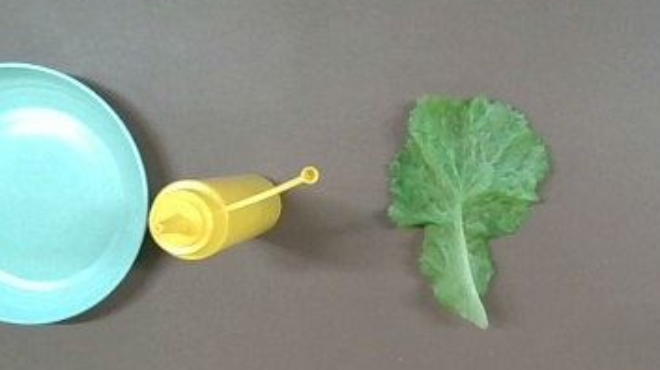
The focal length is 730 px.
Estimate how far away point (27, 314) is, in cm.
56.1
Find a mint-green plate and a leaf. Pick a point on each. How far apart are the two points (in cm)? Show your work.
Mint-green plate: pixel (19, 176), depth ≈ 56.2 cm
Leaf: pixel (468, 170), depth ≈ 53.6 cm
Difference across the image ≈ 34.9 cm
Depth difference = 56.2 - 53.6 = 2.6 cm
Distance = sqrt(difference across the image^2 + depth difference^2) = sqrt(34.9^2 + 2.6^2) = 35.0 cm
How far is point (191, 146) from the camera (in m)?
0.56
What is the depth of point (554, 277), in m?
0.56
